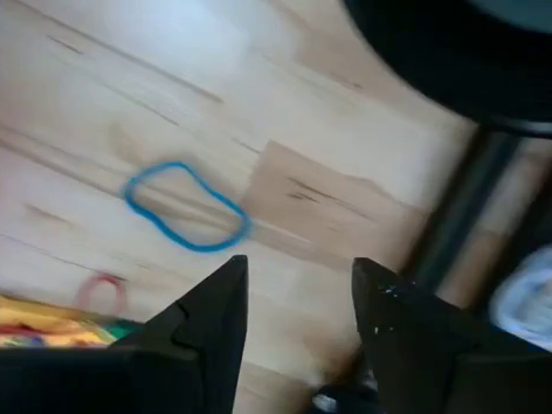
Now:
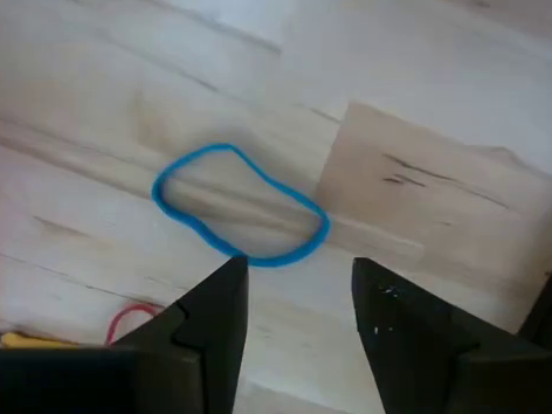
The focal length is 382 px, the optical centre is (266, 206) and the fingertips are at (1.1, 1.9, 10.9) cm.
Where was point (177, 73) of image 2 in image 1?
[148, 110]
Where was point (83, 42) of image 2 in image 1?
[80, 82]
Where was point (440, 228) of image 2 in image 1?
[327, 232]
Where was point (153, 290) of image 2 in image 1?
[116, 266]
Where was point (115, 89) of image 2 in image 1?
[101, 117]
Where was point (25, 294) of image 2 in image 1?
[11, 264]
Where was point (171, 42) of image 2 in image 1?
[145, 88]
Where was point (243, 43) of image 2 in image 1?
[197, 94]
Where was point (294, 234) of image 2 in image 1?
[224, 230]
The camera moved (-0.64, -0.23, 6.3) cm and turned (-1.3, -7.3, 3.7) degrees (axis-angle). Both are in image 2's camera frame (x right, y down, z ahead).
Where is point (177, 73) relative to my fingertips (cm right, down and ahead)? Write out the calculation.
Same point in image 1: (148, 110)
Lens distortion: small
Corrected for the turn = (148, 110) rotated by (1.3, 7.3, -3.7) degrees = (193, 110)
Shift in y = 110 - 73 = 37 px
Pixels from centre = 110 - 206 = -96 px
Depth = (focal length × move down - pixels from centre × move ahead) / shift = (382 × (-0.23) - (-96) × 6.3) / 37 = (-87.86 - (-604.8)) / 37 = 516.94 / 37 = 14.0 cm
Right of the camera = (x - centre x) × depth / focal length = (177 - 266) × 14.0 / 382 = -3.3 cm
Down from the camera = (y - centre y) × depth / focal length = (73 - 206) × 14.0 / 382 = -4.9 cm
Offset = (right, down, depth) - fingertips = (-3.3, -4.9, 14.0) - (1.1, 1.9, 10.9) = (-4.4, -6.8, 3.1) cm
Between the fingers? no
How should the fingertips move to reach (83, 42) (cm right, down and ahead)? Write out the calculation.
Same point in image 1: (80, 82)
Lens distortion: small
Corrected for the turn = (80, 82) rotated by (1.3, 7.3, -3.7) degrees = (129, 89)
Shift in y = 89 - 42 = 47 px
Pixels from centre = 89 - 206 = -117 px
Depth = (focal length × move down - pixels from centre × move ahead) / shift = (382 × (-0.23) - (-117) × 6.3) / 47 = (-87.86 - (-737.1)) / 47 = 649.24 / 47 = 13.8 cm
Right of the camera = (x - centre x) × depth / focal length = (83 - 266) × 13.8 / 382 = -6.6 cm
Down from the camera = (y - centre y) × depth / focal length = (42 - 206) × 13.8 / 382 = -5.9 cm
Offset = (right, down, depth) - fingertips = (-6.6, -5.9, 13.8) - (1.1, 1.9, 10.9) = (-7.7, -7.8, 2.9) cm
Between the fingers? no
